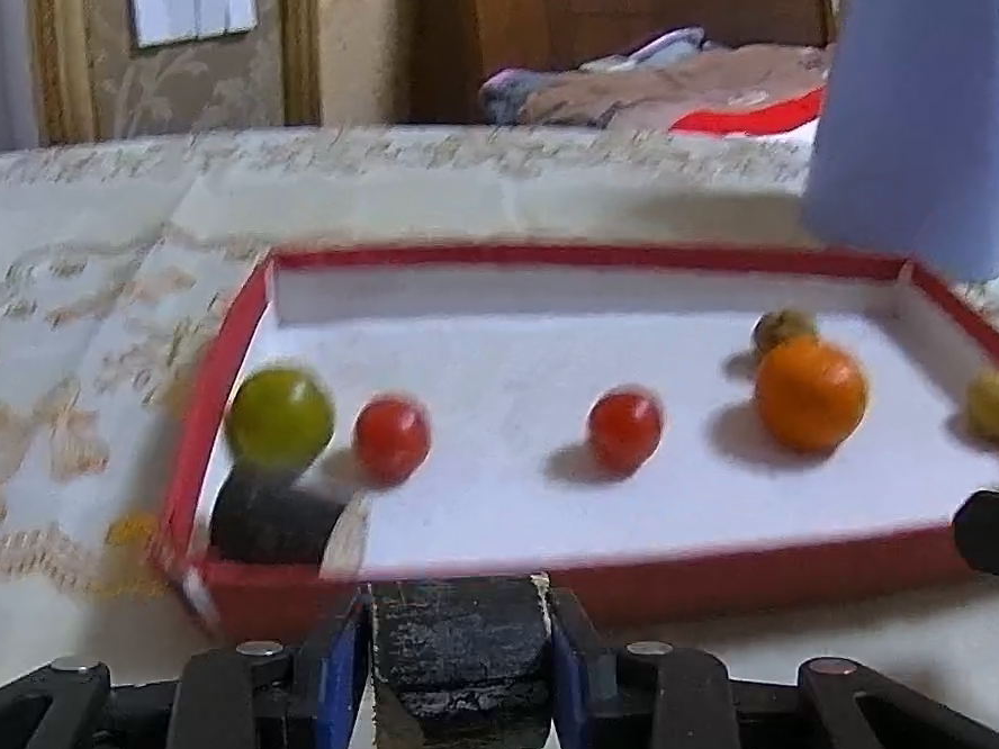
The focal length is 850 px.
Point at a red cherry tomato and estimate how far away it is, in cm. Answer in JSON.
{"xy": [389, 426], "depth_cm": 27.0}
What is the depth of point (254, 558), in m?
0.21
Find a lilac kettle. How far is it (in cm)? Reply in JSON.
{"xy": [926, 153], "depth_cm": 43.6}
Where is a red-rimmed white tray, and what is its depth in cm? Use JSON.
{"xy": [507, 341], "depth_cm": 36.0}
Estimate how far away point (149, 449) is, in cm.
28.8
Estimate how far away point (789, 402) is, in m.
0.28
